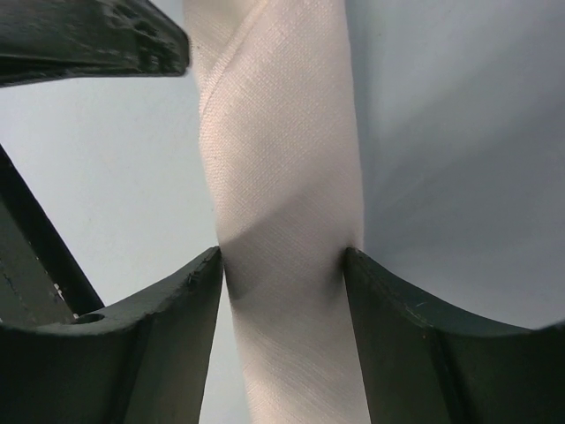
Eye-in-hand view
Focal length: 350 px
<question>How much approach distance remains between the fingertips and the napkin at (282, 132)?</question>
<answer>1.6 cm</answer>
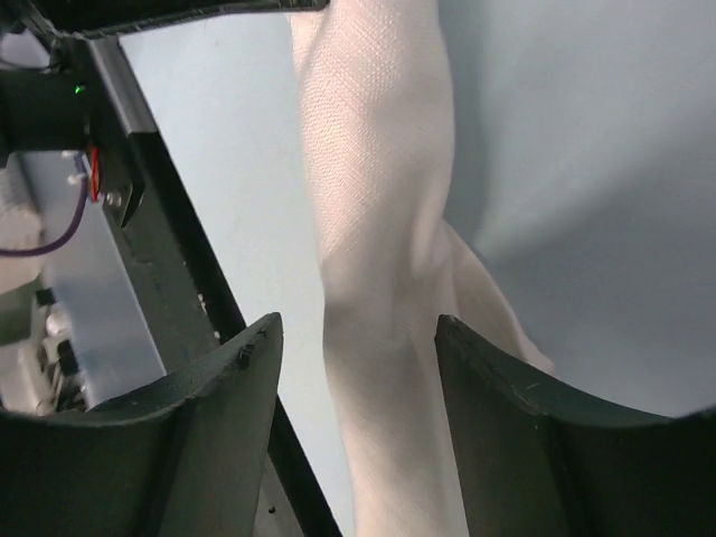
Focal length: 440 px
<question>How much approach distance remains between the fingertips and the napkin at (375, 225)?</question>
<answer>0.9 cm</answer>
